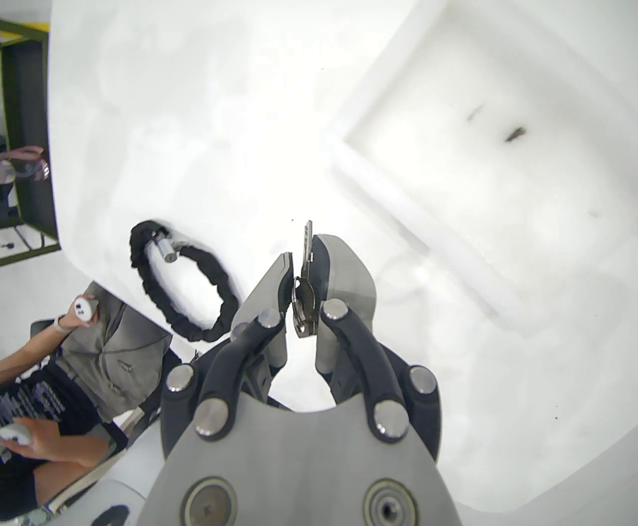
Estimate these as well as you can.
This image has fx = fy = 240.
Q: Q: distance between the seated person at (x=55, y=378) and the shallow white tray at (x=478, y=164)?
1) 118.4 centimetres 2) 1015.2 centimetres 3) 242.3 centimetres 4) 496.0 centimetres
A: 1)
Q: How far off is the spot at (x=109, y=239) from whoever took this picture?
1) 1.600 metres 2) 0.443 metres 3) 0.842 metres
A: 2)
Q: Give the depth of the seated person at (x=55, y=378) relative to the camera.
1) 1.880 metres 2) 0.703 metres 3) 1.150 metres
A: 2)
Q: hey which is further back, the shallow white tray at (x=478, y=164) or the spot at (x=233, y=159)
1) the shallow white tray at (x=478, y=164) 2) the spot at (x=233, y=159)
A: 2)
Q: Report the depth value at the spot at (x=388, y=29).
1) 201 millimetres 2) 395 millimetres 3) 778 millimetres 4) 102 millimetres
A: 1)
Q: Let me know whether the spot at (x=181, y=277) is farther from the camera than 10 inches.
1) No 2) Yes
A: 2)
